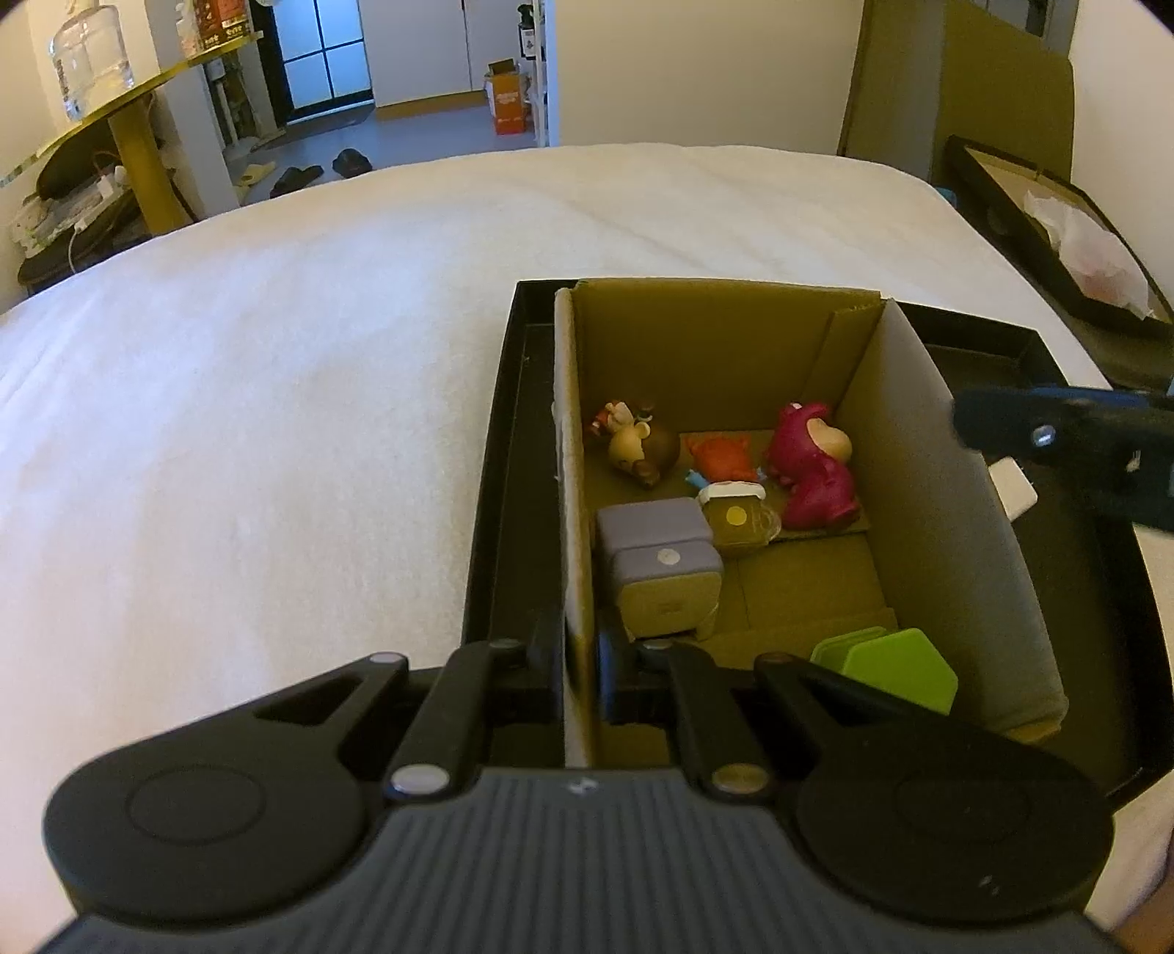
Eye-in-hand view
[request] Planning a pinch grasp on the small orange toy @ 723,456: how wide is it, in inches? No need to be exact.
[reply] 1 in
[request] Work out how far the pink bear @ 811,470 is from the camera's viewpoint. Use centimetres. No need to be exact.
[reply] 23 cm
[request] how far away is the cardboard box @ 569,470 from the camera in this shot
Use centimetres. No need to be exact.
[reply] 16 cm
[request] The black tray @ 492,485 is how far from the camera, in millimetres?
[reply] 256 mm
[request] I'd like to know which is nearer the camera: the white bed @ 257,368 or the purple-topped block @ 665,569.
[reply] the purple-topped block
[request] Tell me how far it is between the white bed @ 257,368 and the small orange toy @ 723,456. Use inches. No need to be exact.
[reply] 13 in
